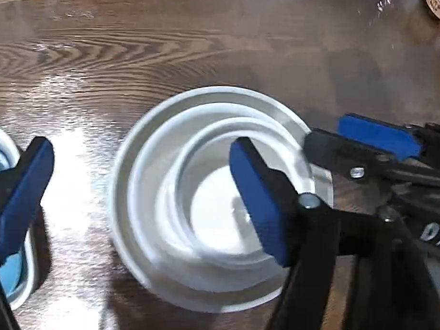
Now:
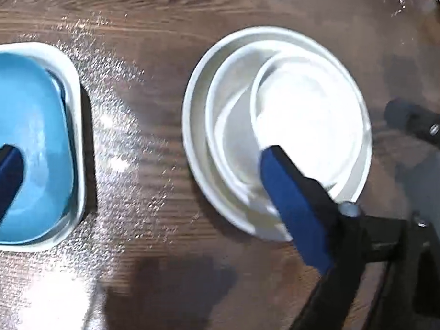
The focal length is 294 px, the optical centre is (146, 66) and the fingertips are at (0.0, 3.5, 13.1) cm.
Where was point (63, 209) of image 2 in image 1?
[17, 282]
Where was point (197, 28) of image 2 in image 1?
[145, 84]
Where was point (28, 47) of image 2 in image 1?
out of view
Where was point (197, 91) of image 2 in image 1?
[125, 170]
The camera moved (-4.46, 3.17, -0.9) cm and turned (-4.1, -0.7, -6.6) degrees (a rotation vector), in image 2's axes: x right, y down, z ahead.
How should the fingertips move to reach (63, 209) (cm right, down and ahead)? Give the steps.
Match in image 1: (17, 282)
Lens distortion: too large to triangulate
Estimated depth ≈ 15.2 cm
Right of the camera ≈ -4.8 cm
Down from the camera ≈ 8.3 cm
Offset = (right, down, depth) - fingertips = (-4.8, 8.3, 15.2) - (0.0, 3.5, 13.1) = (-4.8, 4.8, 2.1) cm
Between the fingers? no
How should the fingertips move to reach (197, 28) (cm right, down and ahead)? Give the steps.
Match in image 1: (145, 84)
Lens distortion: small
Corrected for the turn = (145, 84) rotated by (4.1, 0.7, 6.6) degrees = (148, 63)
Disparity in x = 148 - 197 = -49 px
Pixels from centre = 148 - 146 = 2 px
Depth = (focal length × move right - pixels from centre × move ahead) / disparity = (294 × (-4.46) - 2 × (-0.9)) / (-49) = (-1311.24 - (-1.8)) / (-49) = -1309.44 / (-49) = 26.7 cm
Right of the camera ≈ 4.8 cm
Down from the camera ≈ -3.6 cm
Offset = (right, down, depth) - fingertips = (4.8, -3.6, 26.7) - (0.0, 3.5, 13.1) = (4.8, -7.1, 13.6) cm
Between the fingers? no
